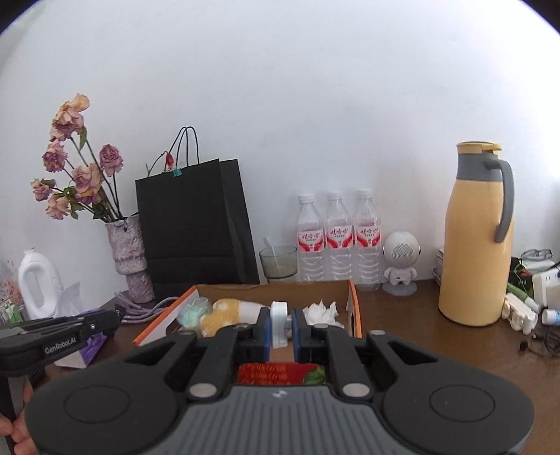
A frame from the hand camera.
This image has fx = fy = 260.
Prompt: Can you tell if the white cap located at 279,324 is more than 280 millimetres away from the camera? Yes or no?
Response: no

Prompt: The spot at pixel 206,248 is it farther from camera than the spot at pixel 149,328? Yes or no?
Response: yes

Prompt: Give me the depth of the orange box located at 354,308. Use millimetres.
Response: roughly 377 millimetres

